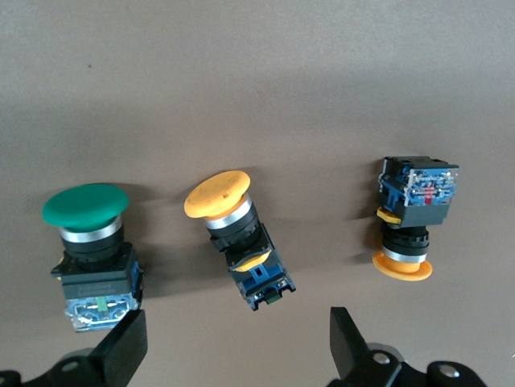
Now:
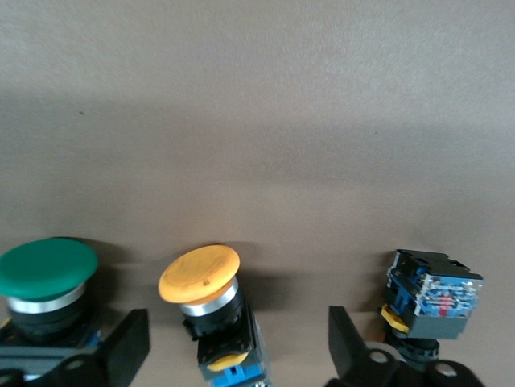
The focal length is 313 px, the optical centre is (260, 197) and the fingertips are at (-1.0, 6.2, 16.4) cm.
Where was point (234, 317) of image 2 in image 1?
[253, 227]
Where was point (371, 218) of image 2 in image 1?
[358, 132]
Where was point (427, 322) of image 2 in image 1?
[416, 212]
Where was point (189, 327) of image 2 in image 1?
[216, 240]
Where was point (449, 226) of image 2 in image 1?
[426, 129]
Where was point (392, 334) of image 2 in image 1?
[388, 229]
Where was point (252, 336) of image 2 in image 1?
[270, 241]
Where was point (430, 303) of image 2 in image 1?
[417, 194]
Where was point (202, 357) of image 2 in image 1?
[231, 263]
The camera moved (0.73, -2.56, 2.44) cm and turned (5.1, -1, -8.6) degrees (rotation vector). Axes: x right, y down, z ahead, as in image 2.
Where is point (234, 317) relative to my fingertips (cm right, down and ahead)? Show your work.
In image 1: (253, 227)
Lens distortion: small
Without the rotation = (253, 227) rotated by (-5.1, 1, 8.6) degrees = (252, 254)
Disparity in y = 254 − 317 = -63 px
Pixels from centre = 254 − 197 = 57 px
Depth = (focal length × move down − pixels from centre × move ahead) ÷ disparity = (313 × (-2.56) − 57 × 2.44) ÷ (-63) = (-801.28 − 139.08) ÷ (-63) = -940.36 ÷ (-63) = 14.9 cm
Right of the camera = (x − centre x) × depth ÷ focal length = (234 − 260) × 14.9 ÷ 313 = -1.2 cm
Down from the camera = (y − centre y) × depth ÷ focal length = (317 − 197) × 14.9 ÷ 313 = 5.7 cm
From the fingertips = (right, down, depth) − fingertips = (-1.2, 5.7, 14.9) − (-1.0, 6.2, 16.4) = (-0.2, -0.5, -1.5) cm
Between the fingers? yes
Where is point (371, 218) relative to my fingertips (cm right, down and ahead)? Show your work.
In image 1: (358, 132)
Lens distortion: small
Without the rotation = (358, 132) rotated by (-5.1, 1, 8.6) degrees = (369, 176)
Disparity in y = 176 − 218 = -42 px
Pixels from centre = 176 − 197 = -21 px
Depth = (focal length × move down − pixels from centre × move ahead) ÷ disparity = (313 × (-2.56) − (-21) × 2.44) ÷ (-42) = (-801.28 − (-51.24)) ÷ (-42) = -750.04 ÷ (-42) = 17.9 cm
Right of the camera = (x − centre x) × depth ÷ focal length = (371 − 260) × 17.9 ÷ 313 = 6.3 cm
Down from the camera = (y − centre y) × depth ÷ focal length = (218 − 197) × 17.9 ÷ 313 = 1.2 cm
From the fingertips = (right, down, depth) − fingertips = (6.3, 1.2, 17.9) − (-1.0, 6.2, 16.4) = (7.3, -5.0, 1.5) cm
Between the fingers? no
